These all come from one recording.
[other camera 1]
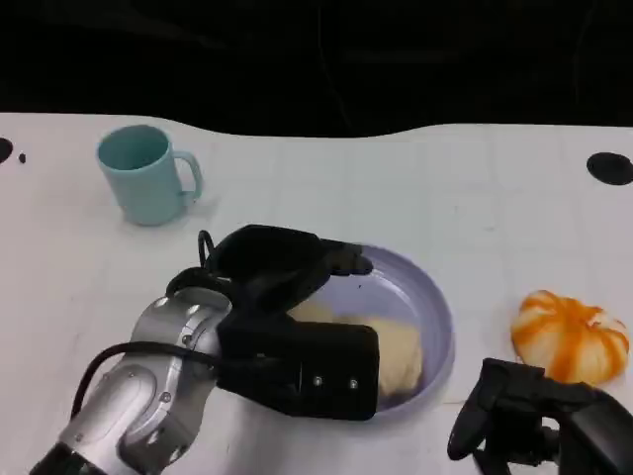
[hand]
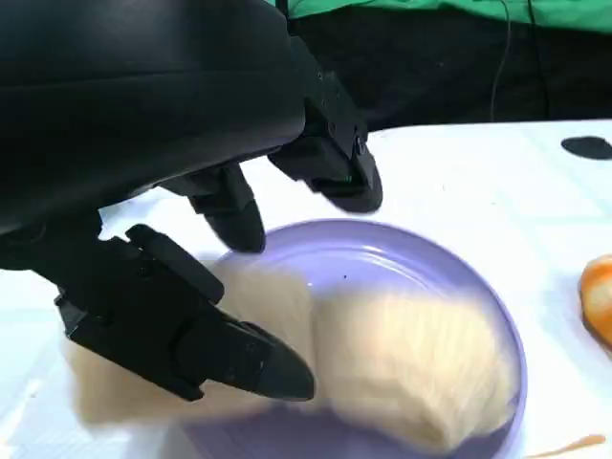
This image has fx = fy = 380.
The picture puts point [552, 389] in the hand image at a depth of 20.9 cm.
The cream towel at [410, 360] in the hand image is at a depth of 16.1 cm.
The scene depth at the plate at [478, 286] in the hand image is 24.5 cm.
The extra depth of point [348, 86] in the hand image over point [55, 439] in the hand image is 54.8 cm.
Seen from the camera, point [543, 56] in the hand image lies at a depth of 67.3 cm.
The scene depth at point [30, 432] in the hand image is 20.4 cm.
